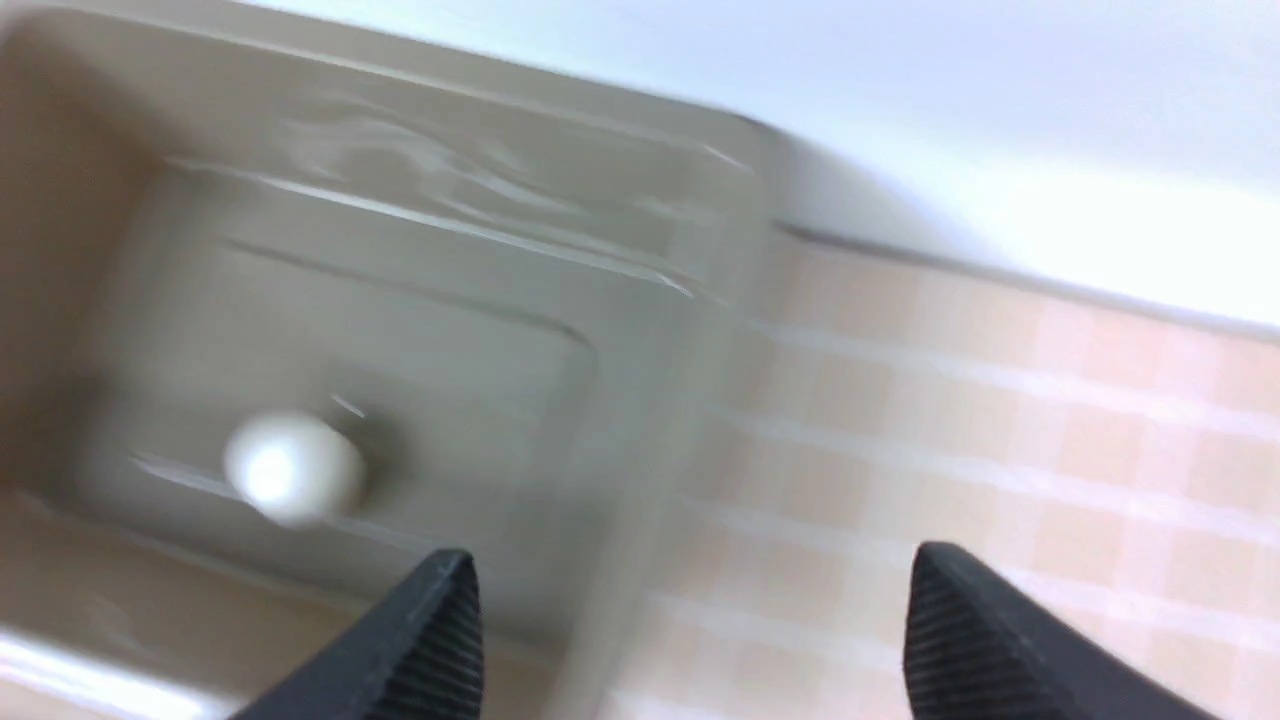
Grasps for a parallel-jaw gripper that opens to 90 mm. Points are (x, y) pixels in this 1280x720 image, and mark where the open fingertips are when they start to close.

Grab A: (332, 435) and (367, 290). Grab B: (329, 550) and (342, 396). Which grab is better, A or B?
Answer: B

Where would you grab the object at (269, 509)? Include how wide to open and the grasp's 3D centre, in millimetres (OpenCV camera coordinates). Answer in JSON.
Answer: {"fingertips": [[294, 549], [329, 397]], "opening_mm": 60, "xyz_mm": [-136, 38, 356]}

